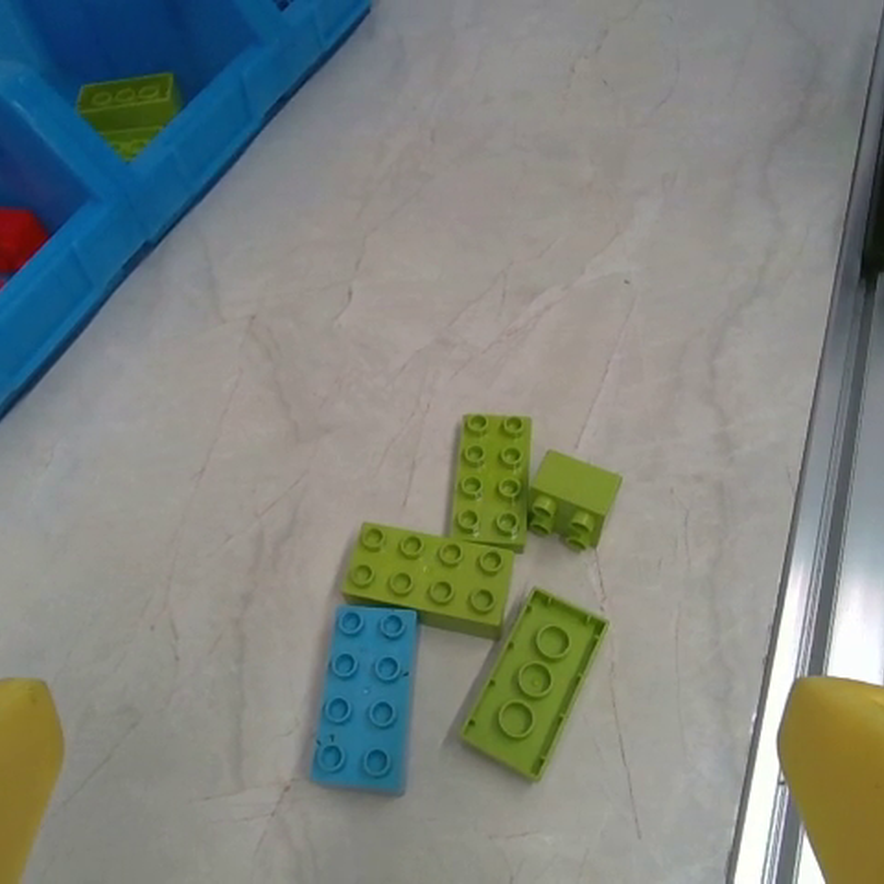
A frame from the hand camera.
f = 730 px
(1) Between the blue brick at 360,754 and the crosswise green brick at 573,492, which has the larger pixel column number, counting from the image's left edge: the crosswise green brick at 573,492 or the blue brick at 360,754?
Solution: The crosswise green brick.
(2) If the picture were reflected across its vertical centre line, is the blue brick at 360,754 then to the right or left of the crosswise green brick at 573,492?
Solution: Right.
